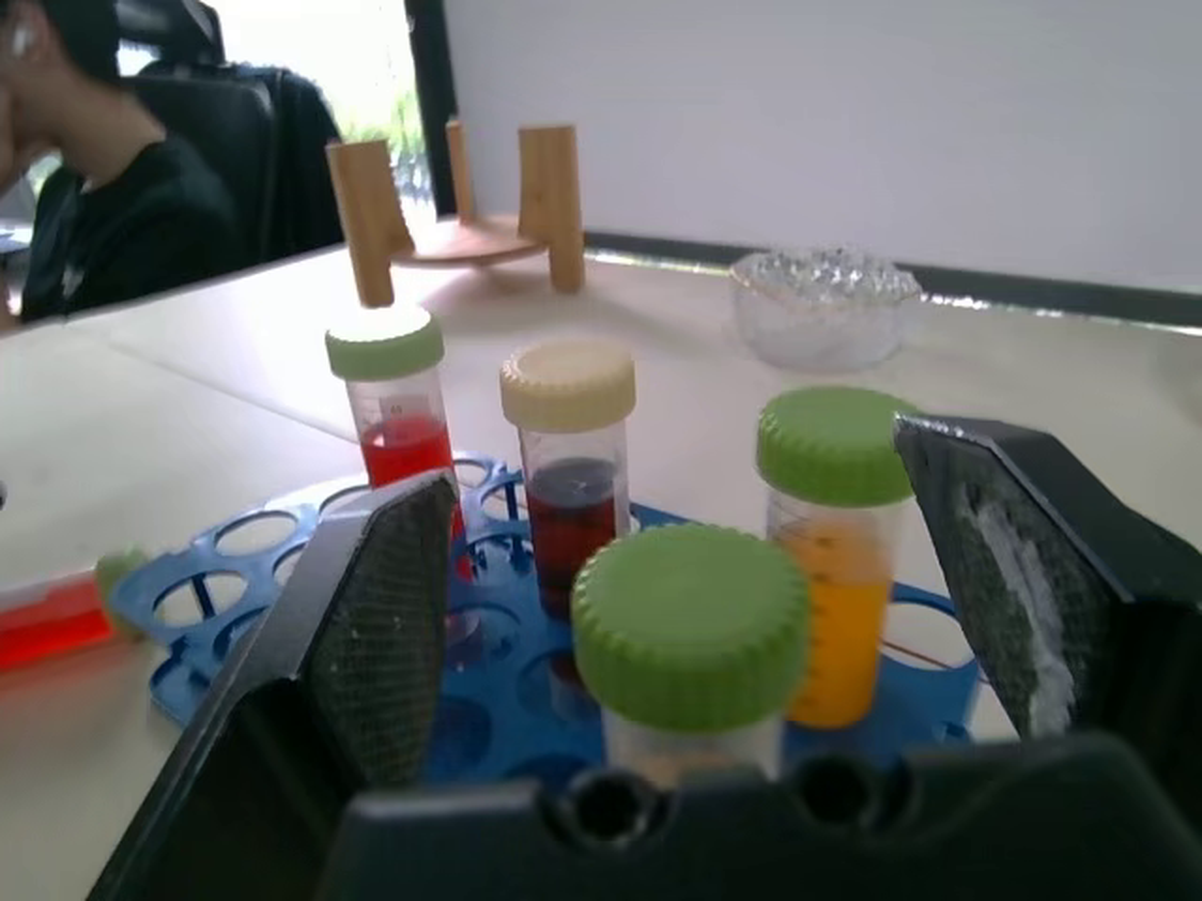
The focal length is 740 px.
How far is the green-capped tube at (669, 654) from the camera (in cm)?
10.7
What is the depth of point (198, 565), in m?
0.25
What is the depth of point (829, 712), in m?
0.17
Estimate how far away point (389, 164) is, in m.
0.63
